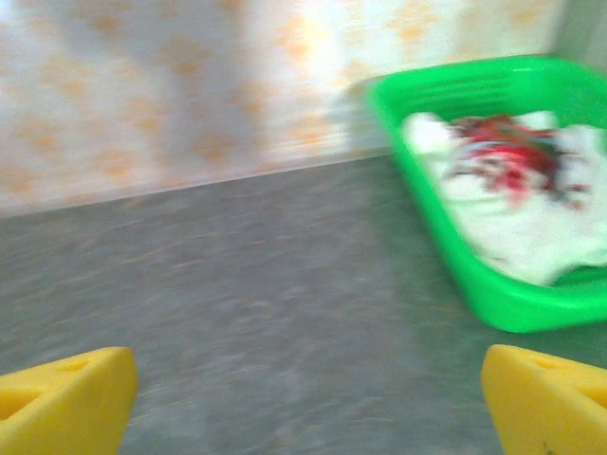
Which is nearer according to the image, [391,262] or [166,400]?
[166,400]

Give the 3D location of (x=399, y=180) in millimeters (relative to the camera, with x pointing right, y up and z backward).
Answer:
(119, 57, -479)

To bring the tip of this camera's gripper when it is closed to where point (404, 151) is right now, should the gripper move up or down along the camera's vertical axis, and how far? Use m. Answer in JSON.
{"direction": "up", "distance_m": 0.106}

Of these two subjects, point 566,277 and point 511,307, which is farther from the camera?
point 566,277

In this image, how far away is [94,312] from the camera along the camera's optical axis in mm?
377

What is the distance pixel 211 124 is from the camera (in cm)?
50.6

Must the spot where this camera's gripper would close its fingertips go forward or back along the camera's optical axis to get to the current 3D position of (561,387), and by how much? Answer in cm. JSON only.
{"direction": "back", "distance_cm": 2.5}

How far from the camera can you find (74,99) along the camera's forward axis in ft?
1.516

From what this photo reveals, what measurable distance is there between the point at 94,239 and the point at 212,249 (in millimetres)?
163

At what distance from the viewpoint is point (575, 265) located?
0.337m

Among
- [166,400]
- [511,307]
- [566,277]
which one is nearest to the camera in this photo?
[511,307]

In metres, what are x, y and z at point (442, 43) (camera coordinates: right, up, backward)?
(0.174, 0.234, -0.474)

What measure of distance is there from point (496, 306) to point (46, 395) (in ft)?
0.942

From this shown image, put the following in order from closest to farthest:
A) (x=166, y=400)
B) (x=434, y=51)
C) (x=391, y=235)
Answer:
(x=166, y=400) < (x=391, y=235) < (x=434, y=51)

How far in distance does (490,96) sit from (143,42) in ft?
1.473

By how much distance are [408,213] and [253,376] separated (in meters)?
0.247

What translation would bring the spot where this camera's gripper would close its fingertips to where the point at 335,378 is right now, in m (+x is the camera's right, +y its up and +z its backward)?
(0.022, -0.090, -0.207)

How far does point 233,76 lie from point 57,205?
0.315m

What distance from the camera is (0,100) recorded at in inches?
17.85

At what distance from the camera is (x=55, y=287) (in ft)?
1.340

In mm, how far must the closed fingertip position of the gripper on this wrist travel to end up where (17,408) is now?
61

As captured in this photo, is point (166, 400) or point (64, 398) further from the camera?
point (166, 400)

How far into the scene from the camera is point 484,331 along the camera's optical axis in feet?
1.034

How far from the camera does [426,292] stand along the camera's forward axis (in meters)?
0.351

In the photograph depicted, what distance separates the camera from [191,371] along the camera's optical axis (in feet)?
1.044

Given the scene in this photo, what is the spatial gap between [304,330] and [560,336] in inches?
8.42

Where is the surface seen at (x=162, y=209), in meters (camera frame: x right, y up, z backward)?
(-0.192, 0.019, -0.491)
